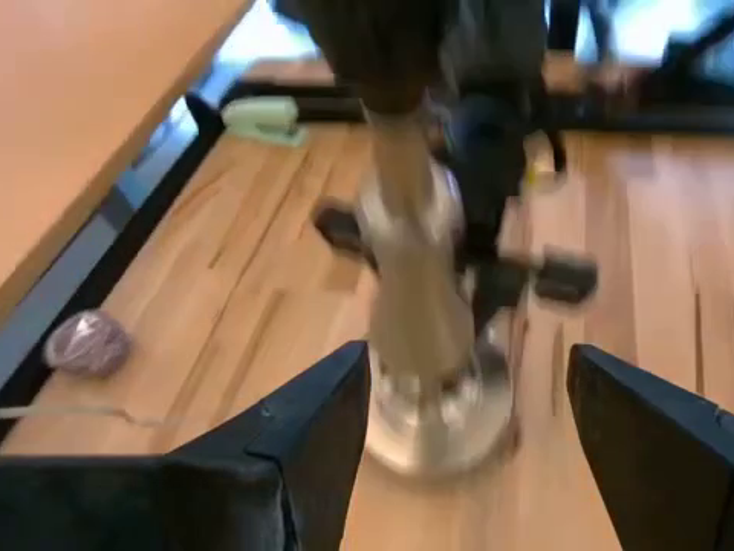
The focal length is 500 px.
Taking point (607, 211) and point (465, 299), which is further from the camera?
point (607, 211)

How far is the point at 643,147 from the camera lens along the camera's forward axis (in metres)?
0.58

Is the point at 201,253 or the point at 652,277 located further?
the point at 201,253

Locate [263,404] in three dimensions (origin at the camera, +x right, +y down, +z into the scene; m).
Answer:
(-0.015, 0.020, 0.076)

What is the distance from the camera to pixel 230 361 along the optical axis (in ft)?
1.61

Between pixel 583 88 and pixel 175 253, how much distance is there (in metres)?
0.56

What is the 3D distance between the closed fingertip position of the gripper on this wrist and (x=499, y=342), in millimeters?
353

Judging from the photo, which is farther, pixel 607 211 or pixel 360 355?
pixel 607 211

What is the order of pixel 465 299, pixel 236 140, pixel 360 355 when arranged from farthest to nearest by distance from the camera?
pixel 236 140, pixel 465 299, pixel 360 355

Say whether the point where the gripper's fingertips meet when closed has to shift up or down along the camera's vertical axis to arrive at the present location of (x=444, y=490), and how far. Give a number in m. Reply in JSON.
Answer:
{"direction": "down", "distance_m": 0.144}

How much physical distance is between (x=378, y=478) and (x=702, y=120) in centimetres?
56.3

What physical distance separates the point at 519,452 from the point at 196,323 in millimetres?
342

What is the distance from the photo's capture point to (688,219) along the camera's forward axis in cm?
49.3

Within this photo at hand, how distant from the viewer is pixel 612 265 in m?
0.47

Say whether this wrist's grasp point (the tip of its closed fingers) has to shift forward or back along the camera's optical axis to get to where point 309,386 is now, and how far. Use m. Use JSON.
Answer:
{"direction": "back", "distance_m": 0.025}

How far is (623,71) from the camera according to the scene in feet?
2.07

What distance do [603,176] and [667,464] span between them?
0.56 m

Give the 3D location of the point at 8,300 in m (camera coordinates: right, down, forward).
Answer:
(-0.346, 0.025, 0.508)

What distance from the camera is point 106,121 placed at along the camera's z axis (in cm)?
66.8

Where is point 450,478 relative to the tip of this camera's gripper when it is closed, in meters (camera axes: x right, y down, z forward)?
(0.045, 0.137, 0.268)

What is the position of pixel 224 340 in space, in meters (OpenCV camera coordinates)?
(-0.141, 0.065, 0.507)

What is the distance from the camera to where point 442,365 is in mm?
321

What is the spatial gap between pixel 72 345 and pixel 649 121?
0.68 m

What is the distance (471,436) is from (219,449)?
354mm

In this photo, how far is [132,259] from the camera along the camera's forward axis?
0.61 meters

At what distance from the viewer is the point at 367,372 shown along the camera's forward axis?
10.2 centimetres

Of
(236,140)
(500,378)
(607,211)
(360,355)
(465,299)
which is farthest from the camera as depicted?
(236,140)
